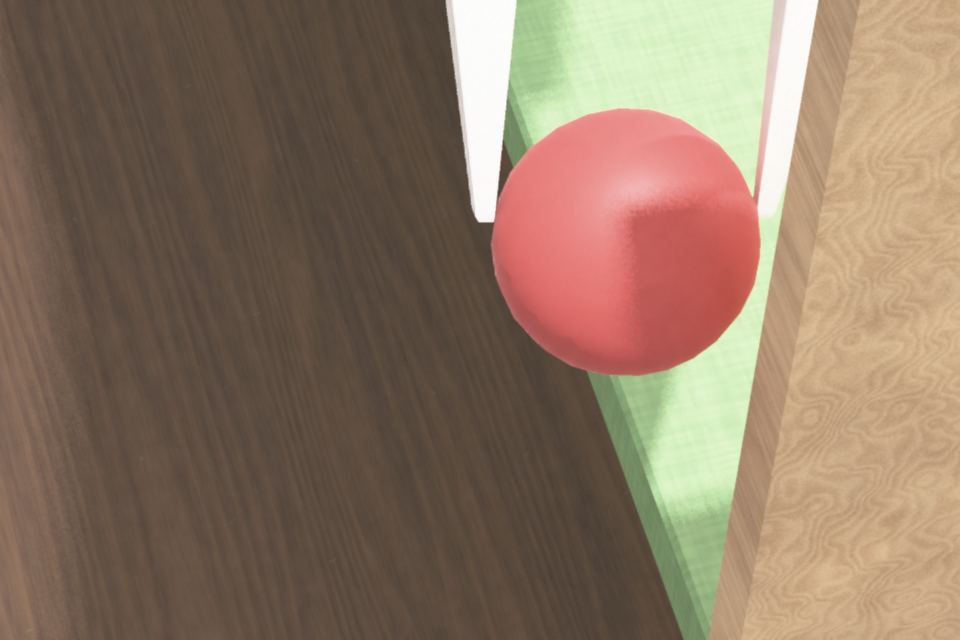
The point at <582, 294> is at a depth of 96 cm.
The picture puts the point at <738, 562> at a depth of 102 cm.
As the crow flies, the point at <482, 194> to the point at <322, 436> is 126 cm.
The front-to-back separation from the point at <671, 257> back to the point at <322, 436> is 127 cm.
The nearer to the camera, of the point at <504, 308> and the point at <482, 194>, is the point at <482, 194>.
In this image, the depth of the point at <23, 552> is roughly 217 cm.
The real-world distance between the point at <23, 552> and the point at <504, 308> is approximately 33 cm.
